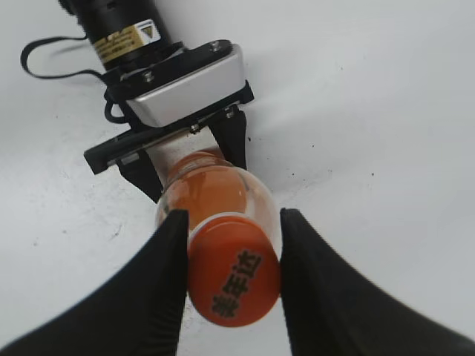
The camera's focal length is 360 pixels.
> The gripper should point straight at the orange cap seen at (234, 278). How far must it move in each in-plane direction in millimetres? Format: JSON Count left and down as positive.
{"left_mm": 1, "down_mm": 2}
